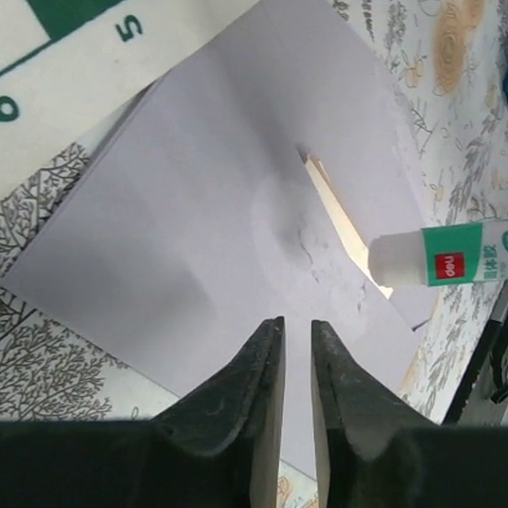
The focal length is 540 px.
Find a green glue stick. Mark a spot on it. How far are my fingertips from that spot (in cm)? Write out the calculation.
Where the fingertips would meet: pixel (295, 331), depth ≈ 14.9 cm
Green glue stick: pixel (489, 250), depth ≈ 16.3 cm
Forward = object depth − fingertip depth = 16.3 − 14.9 = 1.4 cm
Right of the fingertips ≈ 5.9 cm
Down from the fingertips ≈ -2.3 cm
Straight-line distance = √(forward² + right² + down²) = √(1.4² + 5.9² + (-2.3)²) = 6.5 cm
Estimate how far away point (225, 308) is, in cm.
17.5
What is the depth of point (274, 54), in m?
0.172
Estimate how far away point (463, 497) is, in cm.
3.1
